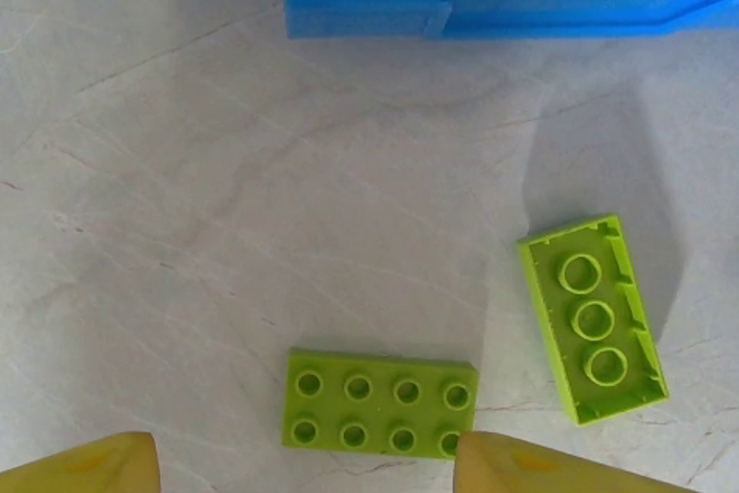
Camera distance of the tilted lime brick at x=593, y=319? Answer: Roughly 199 millimeters from the viewpoint.
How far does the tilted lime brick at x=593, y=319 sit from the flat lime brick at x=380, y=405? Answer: Close to 75 millimeters.
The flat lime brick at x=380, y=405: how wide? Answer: About 32 millimeters across.
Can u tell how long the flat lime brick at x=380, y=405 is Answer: Estimated 62 millimeters.
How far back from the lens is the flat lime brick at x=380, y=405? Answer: Depth: 200 millimeters.
